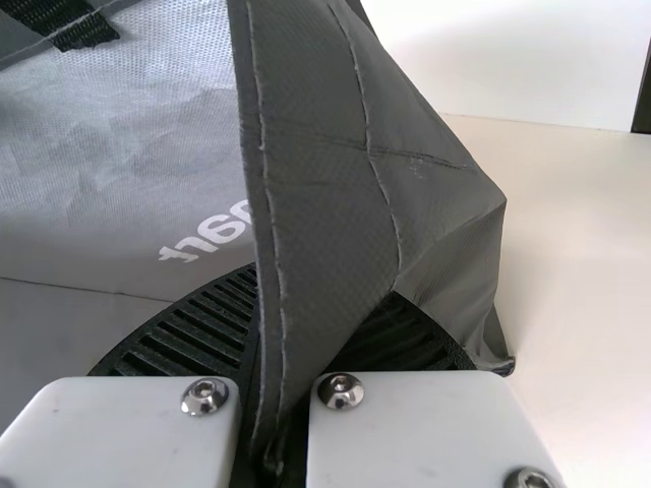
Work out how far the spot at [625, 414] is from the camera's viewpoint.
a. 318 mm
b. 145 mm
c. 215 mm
a. 318 mm
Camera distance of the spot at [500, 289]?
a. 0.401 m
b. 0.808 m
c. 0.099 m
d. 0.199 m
a. 0.401 m
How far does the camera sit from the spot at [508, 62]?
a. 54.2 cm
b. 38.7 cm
b. 38.7 cm
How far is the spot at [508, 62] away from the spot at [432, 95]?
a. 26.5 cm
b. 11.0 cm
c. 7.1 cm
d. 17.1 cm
b. 11.0 cm
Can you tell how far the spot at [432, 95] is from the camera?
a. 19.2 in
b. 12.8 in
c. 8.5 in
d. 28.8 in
a. 19.2 in
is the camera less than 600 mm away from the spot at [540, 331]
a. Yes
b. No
a. Yes
